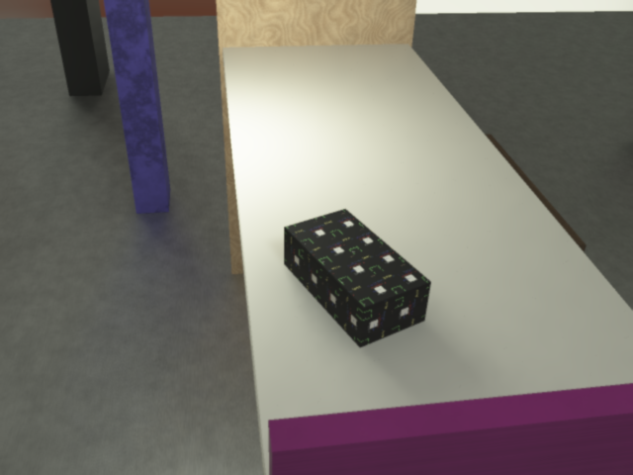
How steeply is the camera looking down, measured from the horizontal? 34°
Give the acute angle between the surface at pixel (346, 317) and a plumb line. 0°
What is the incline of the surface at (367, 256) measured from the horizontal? 0°
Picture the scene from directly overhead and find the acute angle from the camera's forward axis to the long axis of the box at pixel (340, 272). 32°
